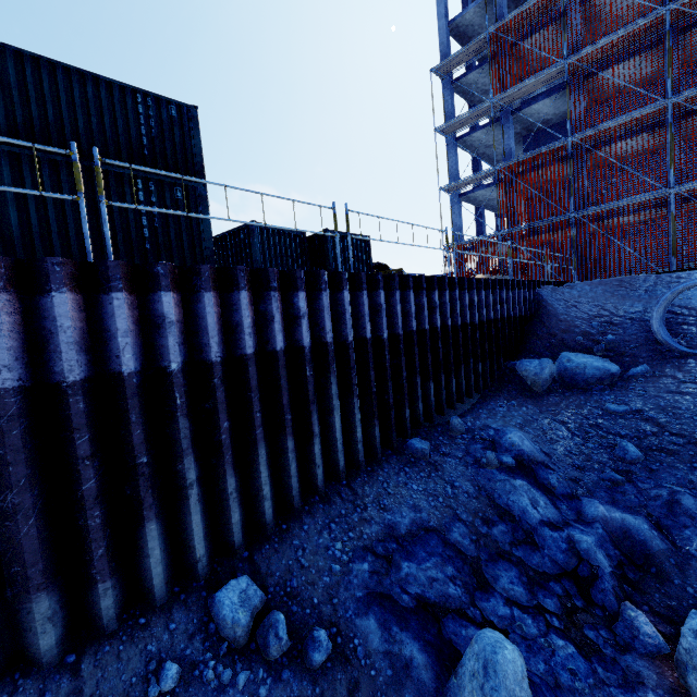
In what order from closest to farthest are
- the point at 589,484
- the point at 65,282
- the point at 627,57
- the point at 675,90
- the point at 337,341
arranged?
the point at 65,282 → the point at 337,341 → the point at 589,484 → the point at 675,90 → the point at 627,57

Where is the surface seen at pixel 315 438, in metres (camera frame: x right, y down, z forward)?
(-0.55, 1.48, 5.73)

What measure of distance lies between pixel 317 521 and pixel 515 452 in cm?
430

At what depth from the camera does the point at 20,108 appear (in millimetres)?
7062

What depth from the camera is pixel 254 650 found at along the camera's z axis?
3.96 m

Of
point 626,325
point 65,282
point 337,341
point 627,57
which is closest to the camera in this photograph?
point 65,282

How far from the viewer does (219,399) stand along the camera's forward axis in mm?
4621

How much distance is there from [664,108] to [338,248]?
19816mm

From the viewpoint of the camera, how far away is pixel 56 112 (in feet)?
24.5

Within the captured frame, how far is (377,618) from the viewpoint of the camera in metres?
4.35

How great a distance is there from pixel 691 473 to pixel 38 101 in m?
14.9

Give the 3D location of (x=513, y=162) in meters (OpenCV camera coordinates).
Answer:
(9.93, -11.17, 20.97)

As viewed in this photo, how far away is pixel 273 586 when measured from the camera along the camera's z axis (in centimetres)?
455

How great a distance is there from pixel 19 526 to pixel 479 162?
33232 mm

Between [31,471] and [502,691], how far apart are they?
4964 mm

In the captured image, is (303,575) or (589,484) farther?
(589,484)

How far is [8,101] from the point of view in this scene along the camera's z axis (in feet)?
22.9

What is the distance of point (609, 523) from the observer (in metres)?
5.76

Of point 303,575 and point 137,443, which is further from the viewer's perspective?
point 303,575

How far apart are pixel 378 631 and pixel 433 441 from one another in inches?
151

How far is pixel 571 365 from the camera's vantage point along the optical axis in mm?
9977

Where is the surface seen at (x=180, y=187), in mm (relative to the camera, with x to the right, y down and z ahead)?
(-3774, -3603, 7816)

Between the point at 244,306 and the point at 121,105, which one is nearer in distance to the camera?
the point at 244,306
